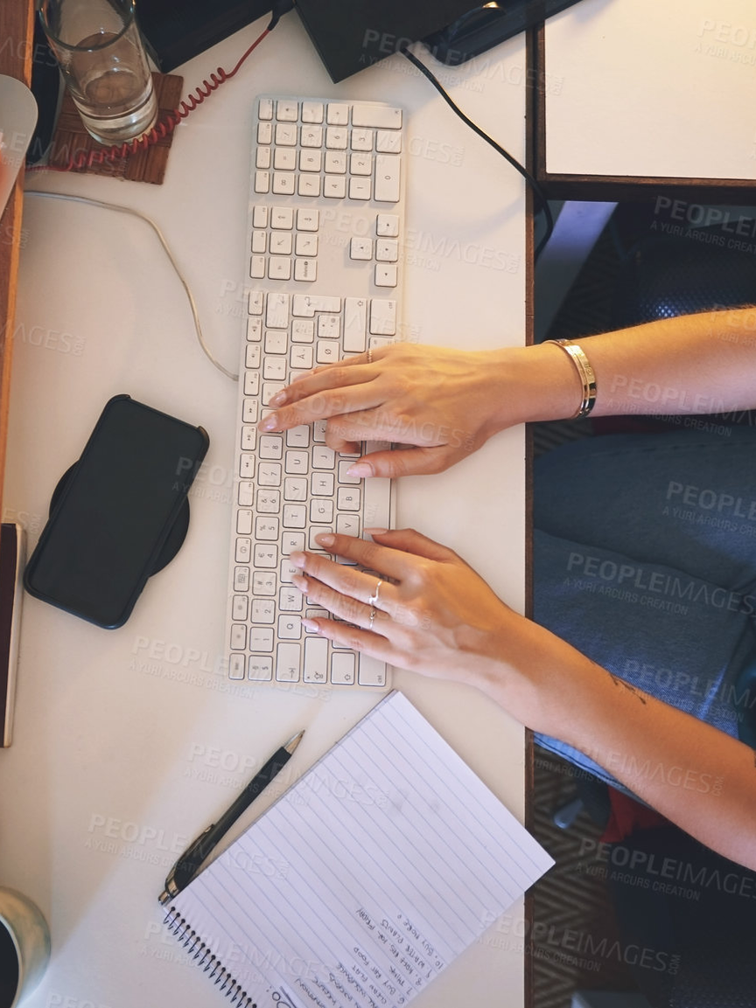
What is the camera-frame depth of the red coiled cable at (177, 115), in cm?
86.5
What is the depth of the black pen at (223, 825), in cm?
76.0
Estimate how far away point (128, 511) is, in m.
0.804
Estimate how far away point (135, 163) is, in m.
0.869
